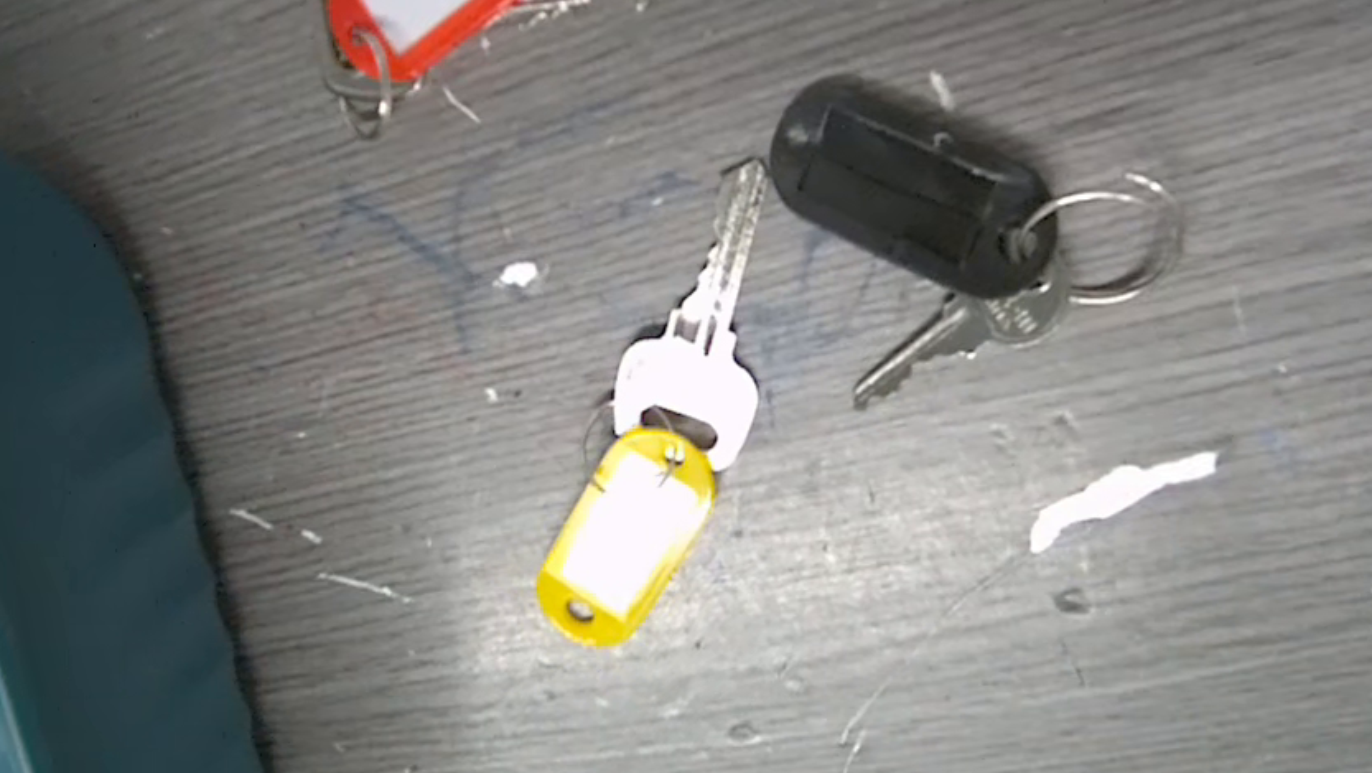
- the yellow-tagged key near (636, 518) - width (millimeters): 22
